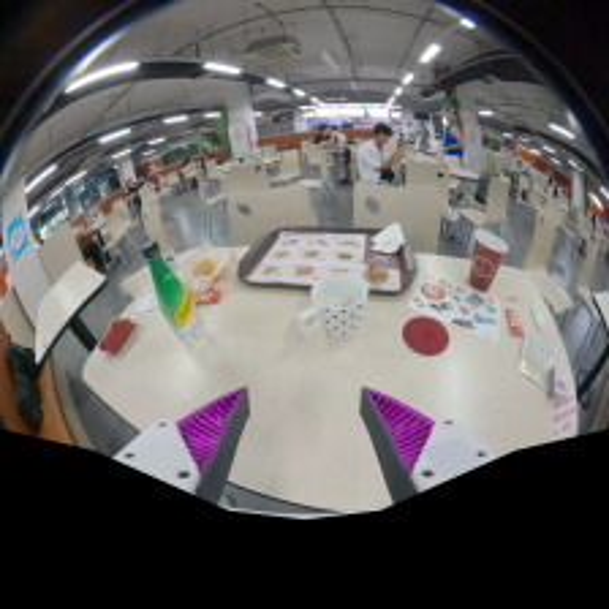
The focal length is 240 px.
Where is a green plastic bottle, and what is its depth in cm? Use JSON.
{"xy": [175, 303], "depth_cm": 32.4}
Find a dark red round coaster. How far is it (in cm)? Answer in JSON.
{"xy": [422, 335], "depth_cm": 37.9}
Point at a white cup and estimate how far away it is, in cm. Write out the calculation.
Location: (341, 300)
Edge pixels: (331, 335), (336, 275)
Span in the image = sqrt((336 - 331)^2 + (335 - 275)^2) = 60 px
Actual span ≈ 10.3 cm
Distance from the camera = focal length * actual span / span in the image = 240 * 10.3 / 60 = 41.2 cm
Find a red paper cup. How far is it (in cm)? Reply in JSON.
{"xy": [490, 251], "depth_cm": 37.0}
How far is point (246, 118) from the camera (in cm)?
510.1
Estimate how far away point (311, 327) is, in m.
0.383
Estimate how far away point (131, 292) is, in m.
1.322
